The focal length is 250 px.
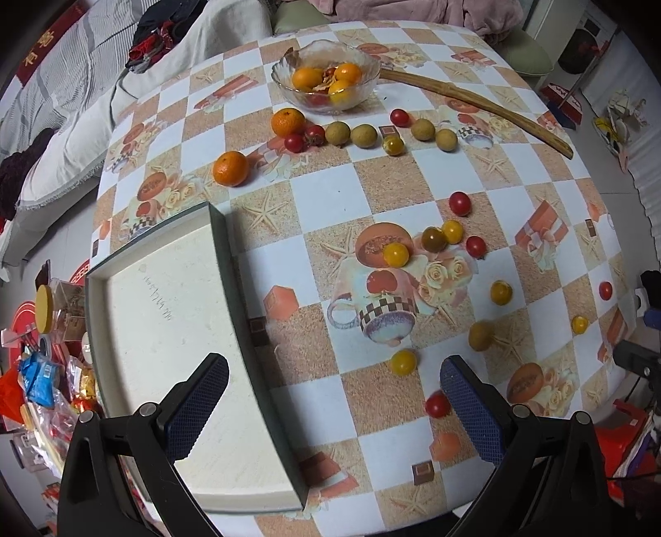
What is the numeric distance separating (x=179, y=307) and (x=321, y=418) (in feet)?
0.561

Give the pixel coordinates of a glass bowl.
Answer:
(326, 81)

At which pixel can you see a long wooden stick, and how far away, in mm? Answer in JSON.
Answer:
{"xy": [478, 100], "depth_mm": 238}

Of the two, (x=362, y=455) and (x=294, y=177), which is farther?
(x=294, y=177)

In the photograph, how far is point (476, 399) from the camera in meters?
0.071

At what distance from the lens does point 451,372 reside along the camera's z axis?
95 mm

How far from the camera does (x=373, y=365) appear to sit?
20.6 centimetres

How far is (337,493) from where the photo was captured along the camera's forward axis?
182mm

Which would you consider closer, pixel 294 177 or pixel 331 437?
pixel 331 437

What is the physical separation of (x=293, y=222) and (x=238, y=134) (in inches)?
5.89

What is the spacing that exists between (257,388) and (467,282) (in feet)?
0.665

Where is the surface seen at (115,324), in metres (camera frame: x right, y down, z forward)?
(-0.264, 0.052, 0.223)

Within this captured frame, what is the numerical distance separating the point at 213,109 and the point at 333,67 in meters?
0.175

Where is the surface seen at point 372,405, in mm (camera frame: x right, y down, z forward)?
(34, 107, 200)

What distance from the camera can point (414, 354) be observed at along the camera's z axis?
0.205 m

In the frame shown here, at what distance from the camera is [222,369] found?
3.94 inches

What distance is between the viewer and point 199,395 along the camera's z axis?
7.9 cm

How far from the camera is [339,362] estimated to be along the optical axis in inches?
8.21

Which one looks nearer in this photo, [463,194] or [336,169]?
[463,194]

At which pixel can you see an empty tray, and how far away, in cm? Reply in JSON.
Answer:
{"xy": [165, 330], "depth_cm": 21.7}
